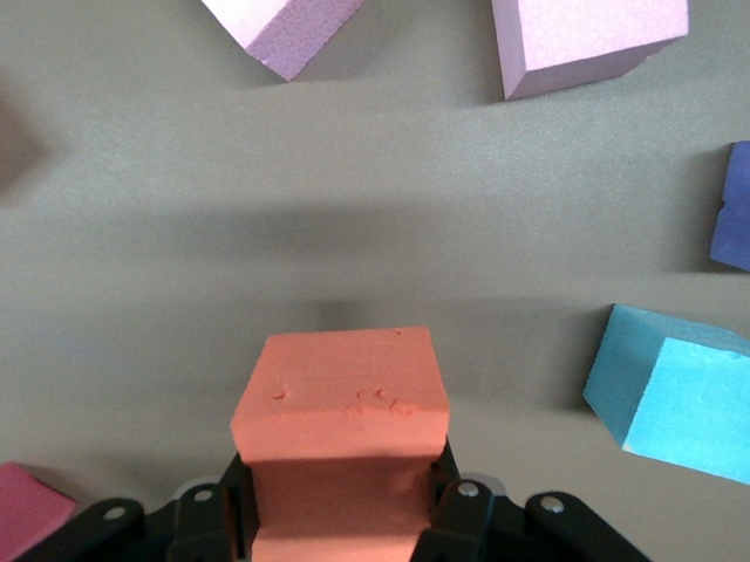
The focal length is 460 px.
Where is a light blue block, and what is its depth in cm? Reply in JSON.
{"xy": [668, 386], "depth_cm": 20.1}
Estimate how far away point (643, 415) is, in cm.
20.5
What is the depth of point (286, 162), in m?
0.259
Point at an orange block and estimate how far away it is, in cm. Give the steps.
Position in the image: (340, 422)
Edges: (237, 444), (443, 444)
Span in the image = 443 - 237 = 206 px
Real span ≈ 5.8 cm
Distance = focal length × real span / span in the image = 460 × 5.8 / 206 = 13.0 cm
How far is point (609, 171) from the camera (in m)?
0.238
